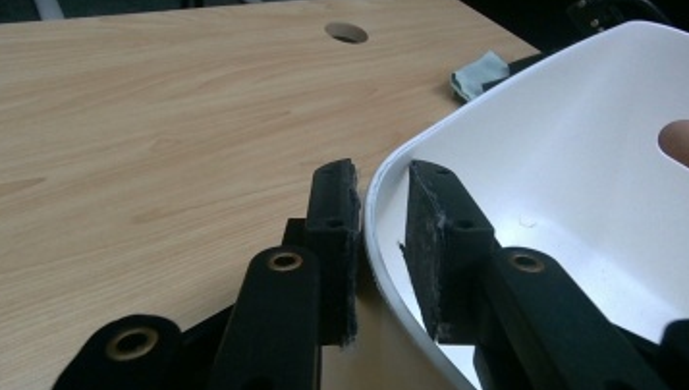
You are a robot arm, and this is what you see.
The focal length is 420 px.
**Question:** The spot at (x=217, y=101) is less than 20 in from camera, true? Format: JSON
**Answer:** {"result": true}

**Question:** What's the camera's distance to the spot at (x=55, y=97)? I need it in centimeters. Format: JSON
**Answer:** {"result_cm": 30.0}

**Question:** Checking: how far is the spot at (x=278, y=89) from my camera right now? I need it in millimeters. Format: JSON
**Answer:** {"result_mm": 365}

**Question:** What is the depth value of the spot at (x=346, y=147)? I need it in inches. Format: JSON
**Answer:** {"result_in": 13.0}

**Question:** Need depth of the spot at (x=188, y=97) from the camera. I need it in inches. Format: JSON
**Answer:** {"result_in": 13.1}

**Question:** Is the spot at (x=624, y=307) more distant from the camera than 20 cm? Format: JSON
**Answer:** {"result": true}

